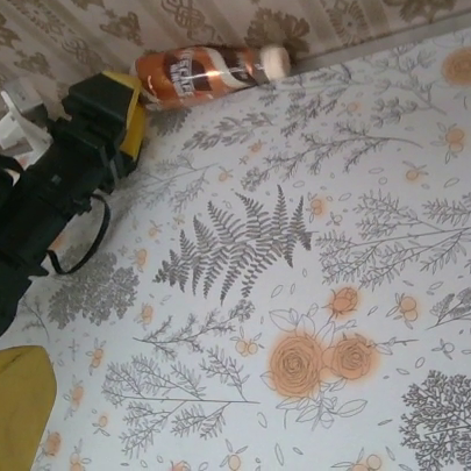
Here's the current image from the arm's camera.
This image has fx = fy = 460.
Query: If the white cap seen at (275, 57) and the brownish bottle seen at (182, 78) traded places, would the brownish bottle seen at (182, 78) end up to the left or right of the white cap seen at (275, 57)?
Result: Right
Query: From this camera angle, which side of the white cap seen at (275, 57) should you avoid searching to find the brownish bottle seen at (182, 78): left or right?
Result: Right
